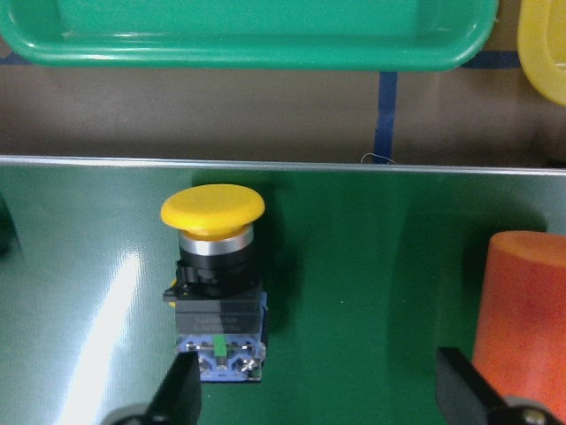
Query: Report the horizontal and vertical correction that brings the gripper in line with the yellow button. Give it in millimetres. Just the number. Positive means right and up.
Result: [-39, 59]
Query: distance camera the yellow button
Give it in millimetres. Just the number.
Result: 150
